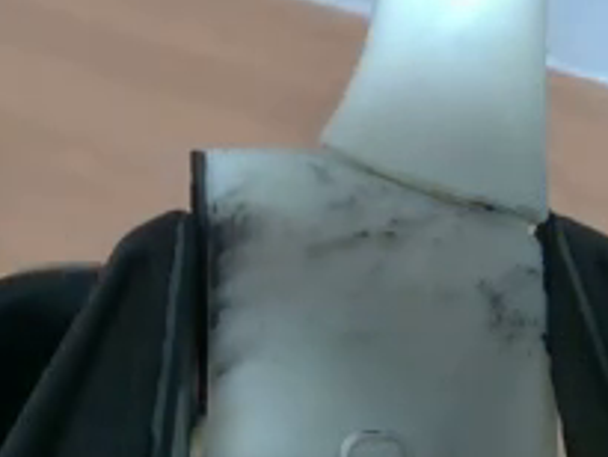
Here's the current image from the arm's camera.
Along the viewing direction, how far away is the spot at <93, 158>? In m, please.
0.654
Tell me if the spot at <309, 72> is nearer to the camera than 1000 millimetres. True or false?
true
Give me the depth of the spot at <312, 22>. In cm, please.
72.6
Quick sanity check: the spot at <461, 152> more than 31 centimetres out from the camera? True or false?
false
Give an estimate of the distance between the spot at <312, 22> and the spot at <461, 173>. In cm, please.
60.4
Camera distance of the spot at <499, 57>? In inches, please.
5.6
